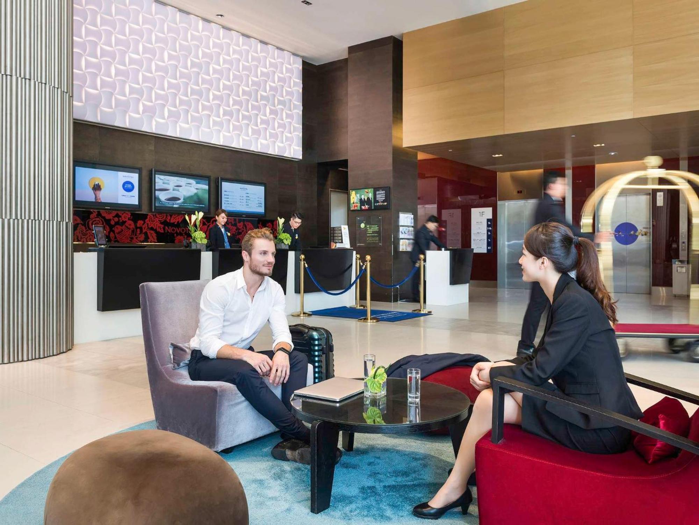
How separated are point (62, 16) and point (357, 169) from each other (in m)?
6.14

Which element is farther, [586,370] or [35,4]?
[35,4]

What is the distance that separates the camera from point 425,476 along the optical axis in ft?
8.73

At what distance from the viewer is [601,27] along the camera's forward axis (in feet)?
26.3

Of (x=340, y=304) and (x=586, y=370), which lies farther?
(x=340, y=304)

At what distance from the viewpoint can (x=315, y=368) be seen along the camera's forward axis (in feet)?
11.6

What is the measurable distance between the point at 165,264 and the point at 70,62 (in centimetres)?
249

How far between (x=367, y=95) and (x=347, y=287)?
3701mm

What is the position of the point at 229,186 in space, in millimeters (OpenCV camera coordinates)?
(-2156, -1365, 10273)

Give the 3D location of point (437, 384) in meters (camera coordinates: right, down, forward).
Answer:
(0.43, 0.60, 2.81)

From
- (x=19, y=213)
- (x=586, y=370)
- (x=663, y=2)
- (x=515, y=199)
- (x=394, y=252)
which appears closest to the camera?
(x=586, y=370)

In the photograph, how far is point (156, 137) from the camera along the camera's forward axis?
9141mm

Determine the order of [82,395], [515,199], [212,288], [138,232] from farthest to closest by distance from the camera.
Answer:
[515,199], [138,232], [82,395], [212,288]

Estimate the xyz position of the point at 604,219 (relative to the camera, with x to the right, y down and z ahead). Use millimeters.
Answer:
(5356, -892, 12016)

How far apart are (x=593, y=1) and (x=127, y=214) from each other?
749 centimetres

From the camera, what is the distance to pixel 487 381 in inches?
89.8

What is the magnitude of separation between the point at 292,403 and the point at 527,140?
27.1 ft

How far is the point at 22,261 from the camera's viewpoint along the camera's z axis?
17.6 feet

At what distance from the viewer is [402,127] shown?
1079cm

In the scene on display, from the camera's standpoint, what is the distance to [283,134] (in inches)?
442

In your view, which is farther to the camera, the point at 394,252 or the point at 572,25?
the point at 394,252

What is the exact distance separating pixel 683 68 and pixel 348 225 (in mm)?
6053

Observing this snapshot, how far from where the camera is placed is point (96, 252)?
6.56 m
